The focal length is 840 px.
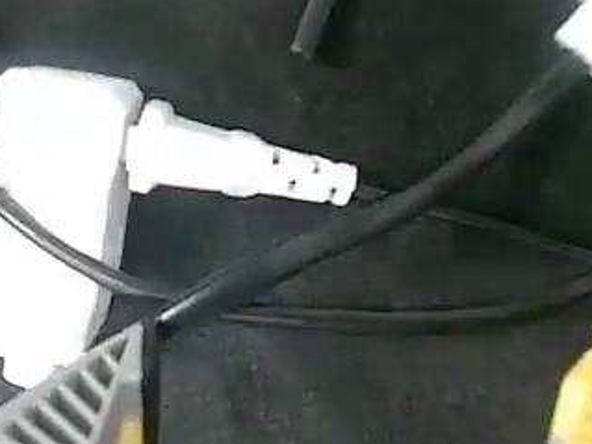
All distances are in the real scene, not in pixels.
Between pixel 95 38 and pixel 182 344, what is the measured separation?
2.43 inches

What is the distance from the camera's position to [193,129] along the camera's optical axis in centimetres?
14.5

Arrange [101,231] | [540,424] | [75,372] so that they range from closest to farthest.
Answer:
[75,372], [101,231], [540,424]

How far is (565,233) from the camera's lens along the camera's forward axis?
0.16 m

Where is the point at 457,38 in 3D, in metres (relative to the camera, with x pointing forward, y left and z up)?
(0.156, -0.028, 0.033)

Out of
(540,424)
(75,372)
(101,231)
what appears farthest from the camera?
(540,424)

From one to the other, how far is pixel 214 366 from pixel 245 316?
0.01 metres

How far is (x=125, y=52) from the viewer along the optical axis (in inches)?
6.21

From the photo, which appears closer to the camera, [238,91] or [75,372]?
[75,372]

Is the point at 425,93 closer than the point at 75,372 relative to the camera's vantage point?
No

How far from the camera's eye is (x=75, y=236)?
13.6cm

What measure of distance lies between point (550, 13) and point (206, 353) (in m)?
0.09

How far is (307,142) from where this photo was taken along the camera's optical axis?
0.16 meters

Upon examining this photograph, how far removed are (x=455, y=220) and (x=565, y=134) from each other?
0.079 ft

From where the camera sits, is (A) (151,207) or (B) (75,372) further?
(A) (151,207)

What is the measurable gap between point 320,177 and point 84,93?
44mm

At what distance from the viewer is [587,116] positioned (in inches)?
6.18

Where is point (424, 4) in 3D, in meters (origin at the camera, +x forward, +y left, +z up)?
(0.155, -0.023, 0.039)

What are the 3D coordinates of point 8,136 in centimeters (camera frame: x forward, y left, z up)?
(13.1, 4.6, 1.4)

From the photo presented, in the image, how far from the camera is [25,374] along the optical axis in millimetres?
145

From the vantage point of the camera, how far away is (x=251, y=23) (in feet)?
0.51

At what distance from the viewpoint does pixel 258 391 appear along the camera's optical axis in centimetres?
16.5

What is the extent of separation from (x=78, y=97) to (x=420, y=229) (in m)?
0.07
